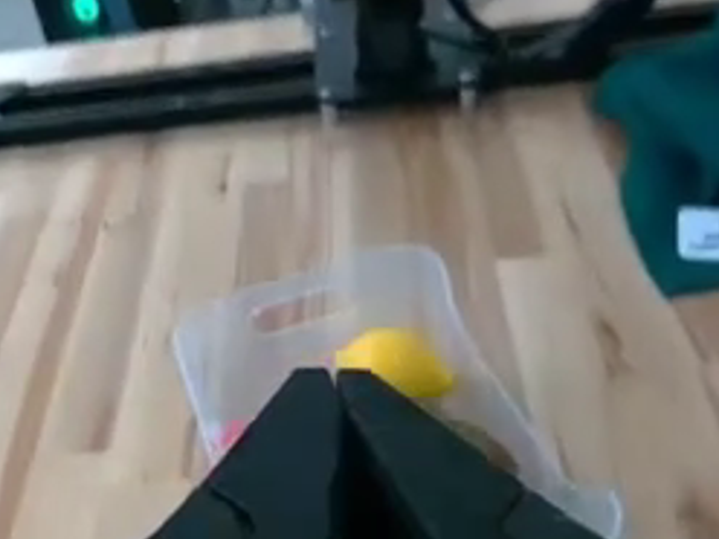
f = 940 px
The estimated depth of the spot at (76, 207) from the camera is 670 mm.
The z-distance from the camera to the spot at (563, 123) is 690 mm.
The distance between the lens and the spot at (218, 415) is 496 mm.
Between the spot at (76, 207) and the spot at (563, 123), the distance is 357 mm.
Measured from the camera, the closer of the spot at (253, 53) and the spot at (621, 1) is the spot at (621, 1).
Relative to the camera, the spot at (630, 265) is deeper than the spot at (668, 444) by 101 mm.
